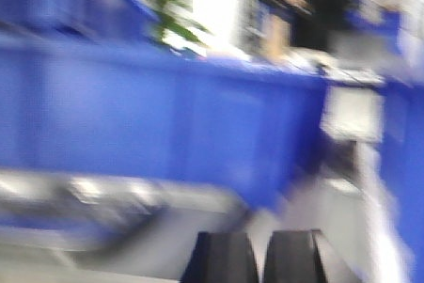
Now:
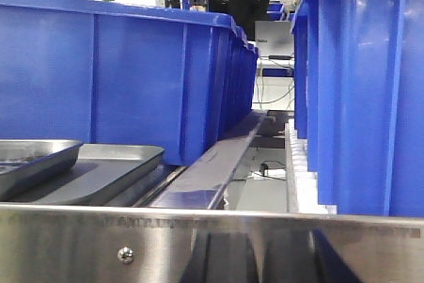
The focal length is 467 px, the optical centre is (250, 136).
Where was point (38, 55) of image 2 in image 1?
[127, 105]
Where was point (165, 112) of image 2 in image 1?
[244, 166]
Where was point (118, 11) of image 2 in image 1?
[205, 67]
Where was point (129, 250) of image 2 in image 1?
out of view
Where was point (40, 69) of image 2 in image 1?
[129, 118]
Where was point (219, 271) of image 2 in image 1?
on the gripper
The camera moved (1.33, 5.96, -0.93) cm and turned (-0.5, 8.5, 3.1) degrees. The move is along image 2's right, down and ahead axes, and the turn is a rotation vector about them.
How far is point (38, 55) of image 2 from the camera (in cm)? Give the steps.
Same point in image 1: (127, 105)
Lens distortion: small
Corrected for the turn = (127, 105) rotated by (0.5, -8.5, -3.1) degrees = (48, 108)
Parallax in y = 108 - 55 = 53 px
Pixels from centre = 108 - 136 = -28 px
Depth = (focal length * move down - pixels from centre * move ahead) / parallax = (467 * 5.96 - (-28) * (-0.93)) / 53 = (2783.32 - 26.04) / 53 = 2757.28 / 53 = 52.0 cm
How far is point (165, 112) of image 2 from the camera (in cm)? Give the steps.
Same point in image 1: (244, 166)
Lens distortion: small
Corrected for the turn = (244, 166) rotated by (0.5, -8.5, -3.1) degrees = (176, 164)
Parallax in y = 164 - 112 = 52 px
Pixels from centre = 164 - 136 = 28 px
Depth = (focal length * move down - pixels from centre * move ahead) / parallax = (467 * 5.96 - 28 * (-0.93)) / 52 = (2783.32 - (-26.04)) / 52 = 2809.36 / 52 = 54.0 cm
